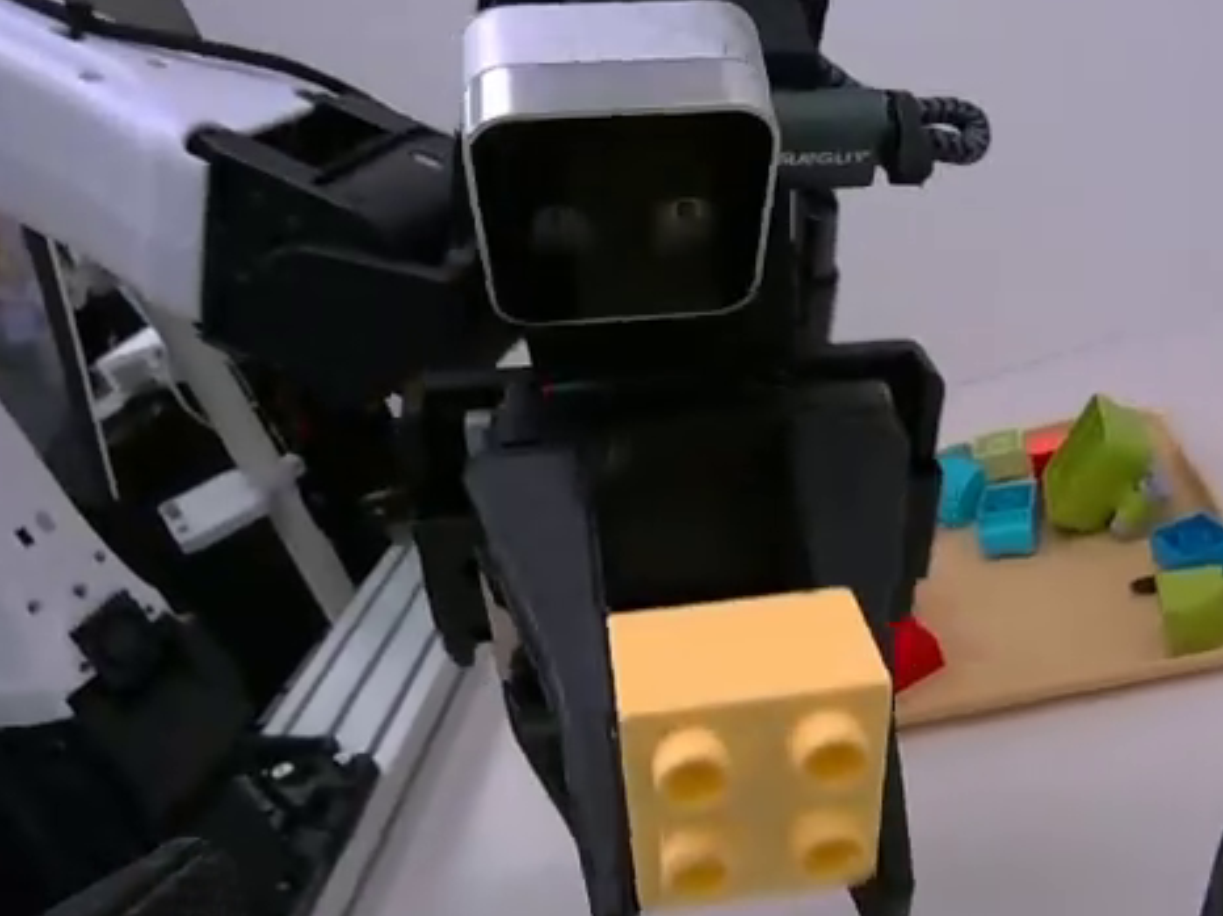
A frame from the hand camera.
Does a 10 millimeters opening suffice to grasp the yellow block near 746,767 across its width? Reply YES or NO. NO
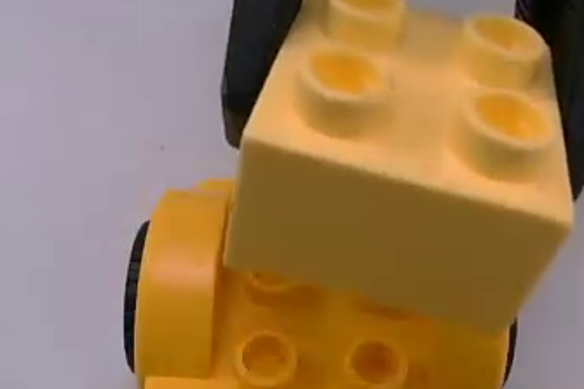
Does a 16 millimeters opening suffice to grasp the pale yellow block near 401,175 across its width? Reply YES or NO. NO
